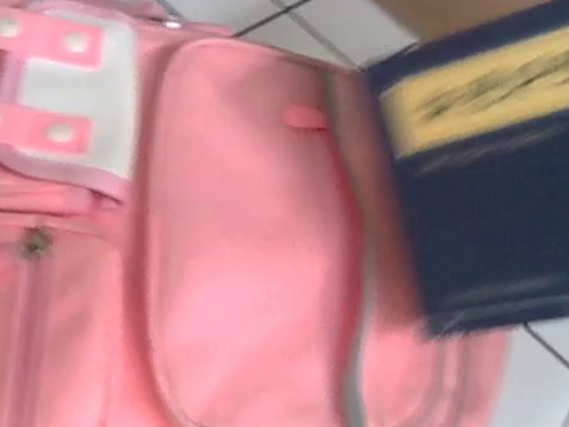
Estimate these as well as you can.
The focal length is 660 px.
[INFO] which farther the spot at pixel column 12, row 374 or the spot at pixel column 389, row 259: spot at pixel column 389, row 259
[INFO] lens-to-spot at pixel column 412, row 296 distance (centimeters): 33
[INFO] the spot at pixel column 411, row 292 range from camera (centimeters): 33
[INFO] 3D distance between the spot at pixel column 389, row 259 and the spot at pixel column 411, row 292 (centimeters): 2
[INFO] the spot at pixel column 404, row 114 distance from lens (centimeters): 30
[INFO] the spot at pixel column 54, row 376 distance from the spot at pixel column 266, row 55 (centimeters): 21
